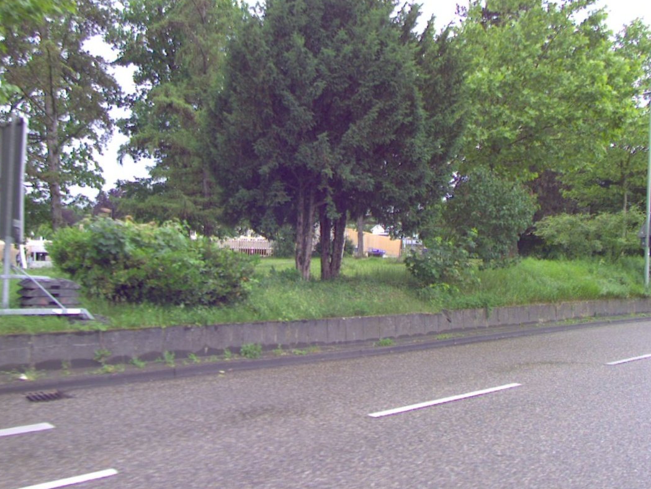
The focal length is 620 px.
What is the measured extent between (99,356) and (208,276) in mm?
2599

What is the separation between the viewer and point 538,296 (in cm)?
1740

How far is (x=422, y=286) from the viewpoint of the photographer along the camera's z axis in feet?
53.4

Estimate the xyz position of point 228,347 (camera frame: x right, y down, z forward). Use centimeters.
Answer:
(-159, 161, 993)

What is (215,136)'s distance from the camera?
547 inches

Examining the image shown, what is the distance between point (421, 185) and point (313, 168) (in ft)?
8.56

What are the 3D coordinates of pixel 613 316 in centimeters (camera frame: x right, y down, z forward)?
(865, 212, 1977)

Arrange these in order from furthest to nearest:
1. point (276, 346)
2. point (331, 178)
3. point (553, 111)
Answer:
point (553, 111)
point (331, 178)
point (276, 346)

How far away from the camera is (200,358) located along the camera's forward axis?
921 cm

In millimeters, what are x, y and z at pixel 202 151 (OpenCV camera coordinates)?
(-2862, -2076, 14126)

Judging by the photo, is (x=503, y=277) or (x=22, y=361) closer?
(x=22, y=361)

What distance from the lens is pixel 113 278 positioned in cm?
924

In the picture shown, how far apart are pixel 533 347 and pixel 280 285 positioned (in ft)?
17.0

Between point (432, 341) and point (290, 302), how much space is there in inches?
134

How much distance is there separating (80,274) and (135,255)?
3.80 ft

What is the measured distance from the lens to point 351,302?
12829 mm

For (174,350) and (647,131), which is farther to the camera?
(647,131)

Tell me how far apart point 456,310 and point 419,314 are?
1.37 metres

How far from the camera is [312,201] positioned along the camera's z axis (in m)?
14.1

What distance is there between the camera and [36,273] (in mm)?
9537

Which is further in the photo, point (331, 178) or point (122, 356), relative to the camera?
point (331, 178)

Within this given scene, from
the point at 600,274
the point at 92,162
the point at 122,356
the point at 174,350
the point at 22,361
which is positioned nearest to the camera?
the point at 22,361

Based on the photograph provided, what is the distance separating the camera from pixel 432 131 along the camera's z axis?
14.1 metres
